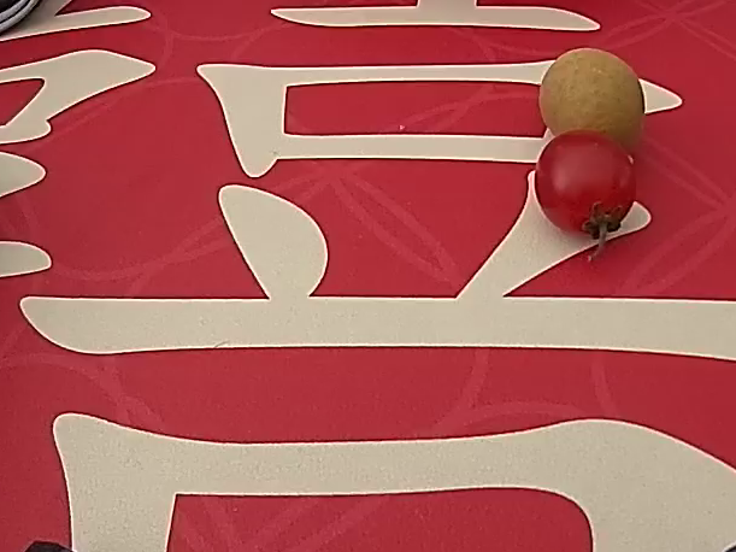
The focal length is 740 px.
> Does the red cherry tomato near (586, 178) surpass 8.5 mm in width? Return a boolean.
True
